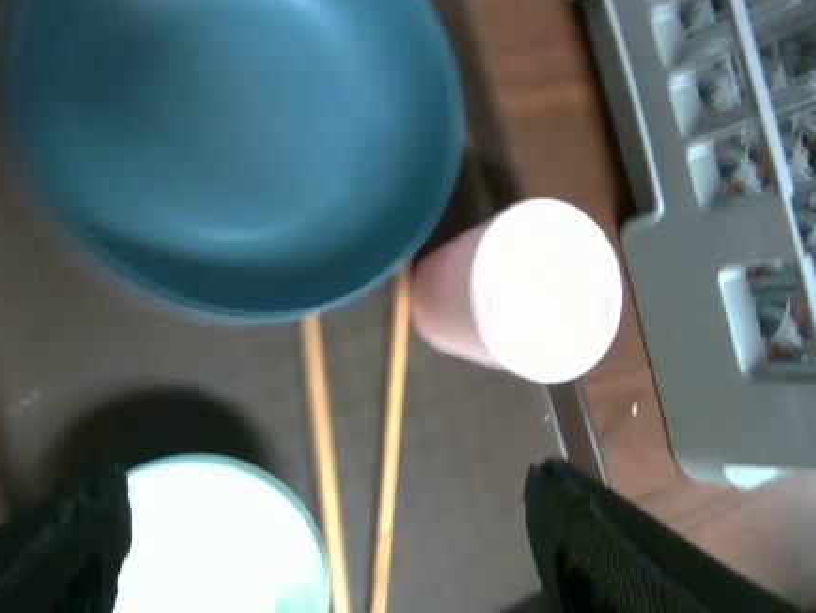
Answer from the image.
How close are the fingertips to the pale whitish cup near x=517, y=290, distance-wise? (in centimeters) No need to be exact.
around 19 cm

Should you shift left or right to be lined up with the dishwasher rack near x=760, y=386?
right

i need the depth for the dishwasher rack
(in centimeters) No need to be exact.
around 32 cm

